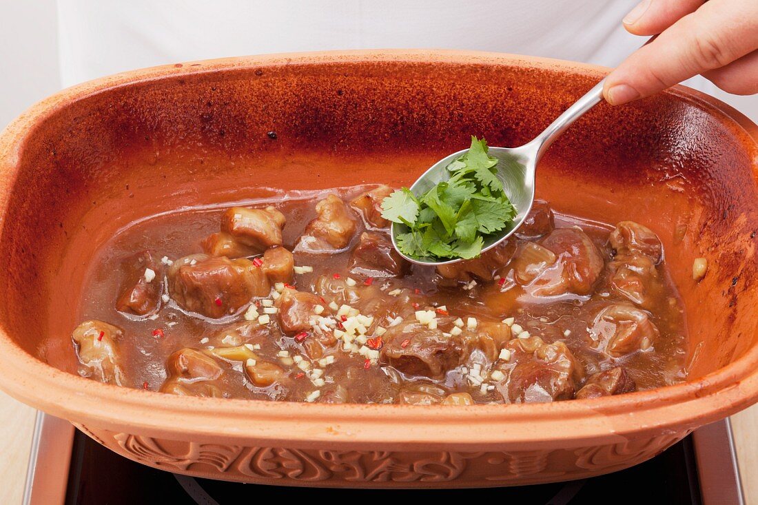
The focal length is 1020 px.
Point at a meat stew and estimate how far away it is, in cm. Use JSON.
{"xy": [377, 308], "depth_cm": 40.5}
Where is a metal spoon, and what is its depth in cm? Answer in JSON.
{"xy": [507, 171], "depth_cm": 42.9}
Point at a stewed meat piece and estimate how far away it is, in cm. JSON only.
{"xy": [215, 284], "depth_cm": 39.4}
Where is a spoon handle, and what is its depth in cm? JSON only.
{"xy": [568, 118], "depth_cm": 40.6}
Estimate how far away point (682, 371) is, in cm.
38.8
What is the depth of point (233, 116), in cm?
43.4
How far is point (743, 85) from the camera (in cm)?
37.5
